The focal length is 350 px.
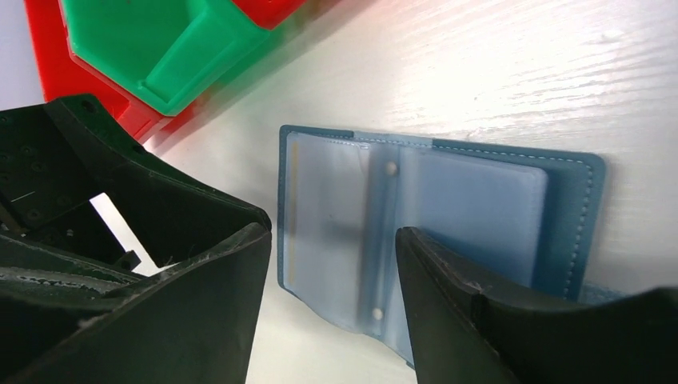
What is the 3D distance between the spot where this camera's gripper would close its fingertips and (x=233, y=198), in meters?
0.059

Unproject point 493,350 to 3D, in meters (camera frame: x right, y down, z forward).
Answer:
(0.028, 0.028, 0.060)

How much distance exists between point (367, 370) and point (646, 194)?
0.153 metres

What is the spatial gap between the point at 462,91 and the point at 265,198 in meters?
0.146

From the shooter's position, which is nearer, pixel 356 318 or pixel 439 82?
pixel 439 82

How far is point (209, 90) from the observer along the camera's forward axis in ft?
0.872

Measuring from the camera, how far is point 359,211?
168 millimetres

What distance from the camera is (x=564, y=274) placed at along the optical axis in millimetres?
116

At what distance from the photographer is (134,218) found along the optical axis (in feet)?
0.597

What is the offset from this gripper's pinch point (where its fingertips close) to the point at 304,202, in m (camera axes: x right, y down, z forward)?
(-0.015, -0.012, 0.044)

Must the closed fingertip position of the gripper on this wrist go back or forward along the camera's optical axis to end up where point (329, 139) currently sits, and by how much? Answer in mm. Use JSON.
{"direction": "forward", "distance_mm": 28}

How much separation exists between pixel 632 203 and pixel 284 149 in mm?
161

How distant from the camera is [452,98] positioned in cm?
14.0

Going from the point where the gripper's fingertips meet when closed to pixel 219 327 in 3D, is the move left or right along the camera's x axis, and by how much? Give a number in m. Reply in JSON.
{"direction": "left", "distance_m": 0.028}

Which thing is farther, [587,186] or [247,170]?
[247,170]

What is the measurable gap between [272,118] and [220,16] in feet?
0.218

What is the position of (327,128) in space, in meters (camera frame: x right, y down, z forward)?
(-0.005, -0.034, 0.189)

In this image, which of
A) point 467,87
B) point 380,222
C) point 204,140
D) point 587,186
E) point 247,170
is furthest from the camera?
point 204,140

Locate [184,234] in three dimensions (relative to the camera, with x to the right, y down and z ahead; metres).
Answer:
(-0.080, 0.023, 0.181)

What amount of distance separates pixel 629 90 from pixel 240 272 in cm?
13.2

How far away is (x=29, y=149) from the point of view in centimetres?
15.4

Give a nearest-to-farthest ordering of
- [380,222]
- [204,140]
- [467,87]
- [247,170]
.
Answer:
[467,87] < [380,222] < [247,170] < [204,140]

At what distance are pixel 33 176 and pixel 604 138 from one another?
0.226 m

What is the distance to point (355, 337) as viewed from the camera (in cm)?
19.5

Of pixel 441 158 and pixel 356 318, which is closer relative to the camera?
pixel 441 158

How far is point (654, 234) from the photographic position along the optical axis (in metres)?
0.104

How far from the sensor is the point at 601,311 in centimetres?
4.0
